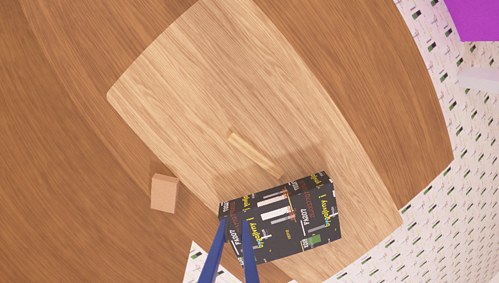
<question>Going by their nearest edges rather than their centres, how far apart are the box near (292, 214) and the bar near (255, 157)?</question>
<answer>1.6 cm</answer>
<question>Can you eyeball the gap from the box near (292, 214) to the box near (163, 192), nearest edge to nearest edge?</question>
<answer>7.6 cm</answer>
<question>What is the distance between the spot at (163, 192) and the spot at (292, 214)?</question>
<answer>21.9 cm</answer>
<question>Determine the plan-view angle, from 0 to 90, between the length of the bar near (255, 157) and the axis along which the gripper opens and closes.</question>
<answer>39 deg</answer>
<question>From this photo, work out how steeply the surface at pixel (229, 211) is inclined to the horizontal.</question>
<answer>89 deg</answer>
